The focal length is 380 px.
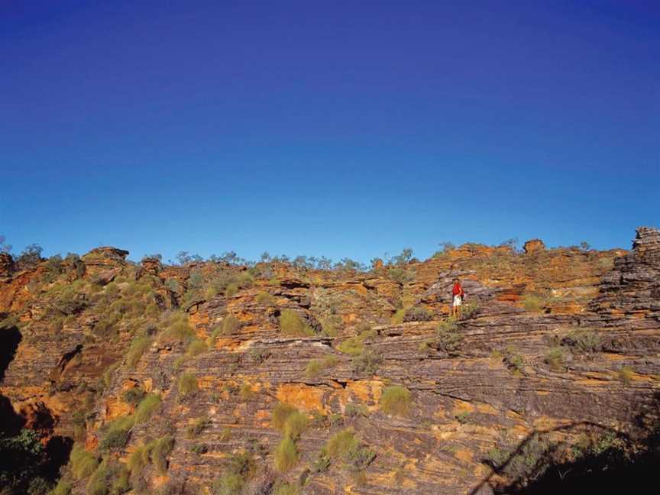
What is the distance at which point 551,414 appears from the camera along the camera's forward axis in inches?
394

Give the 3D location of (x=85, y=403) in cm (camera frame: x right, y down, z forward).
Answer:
(-1512, 968, 2338)

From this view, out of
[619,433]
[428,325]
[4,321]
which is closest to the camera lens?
[619,433]

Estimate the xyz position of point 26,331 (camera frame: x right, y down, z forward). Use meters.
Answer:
(-21.18, 5.89, 26.31)

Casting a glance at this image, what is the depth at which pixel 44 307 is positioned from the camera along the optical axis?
1086 inches

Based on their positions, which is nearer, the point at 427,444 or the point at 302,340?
the point at 427,444

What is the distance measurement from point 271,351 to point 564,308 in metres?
11.9

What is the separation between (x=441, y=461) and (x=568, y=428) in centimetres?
350

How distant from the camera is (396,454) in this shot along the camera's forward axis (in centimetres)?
1189

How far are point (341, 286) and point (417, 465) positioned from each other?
12623 millimetres

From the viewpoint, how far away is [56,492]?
1927 centimetres

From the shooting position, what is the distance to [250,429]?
610 inches

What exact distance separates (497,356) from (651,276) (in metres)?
5.66

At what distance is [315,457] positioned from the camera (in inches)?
529

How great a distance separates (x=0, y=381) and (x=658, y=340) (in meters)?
33.7

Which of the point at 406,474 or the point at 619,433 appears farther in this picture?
the point at 406,474

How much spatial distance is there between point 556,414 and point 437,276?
1224 centimetres

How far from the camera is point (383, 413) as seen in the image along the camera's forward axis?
13117 millimetres

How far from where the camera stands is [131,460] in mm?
17703

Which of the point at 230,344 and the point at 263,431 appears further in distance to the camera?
the point at 230,344

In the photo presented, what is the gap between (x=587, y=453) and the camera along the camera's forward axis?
343 inches

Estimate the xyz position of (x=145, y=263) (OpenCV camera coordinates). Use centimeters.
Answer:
(-1658, 141, 3391)

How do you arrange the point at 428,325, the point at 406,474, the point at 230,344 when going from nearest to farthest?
1. the point at 406,474
2. the point at 428,325
3. the point at 230,344
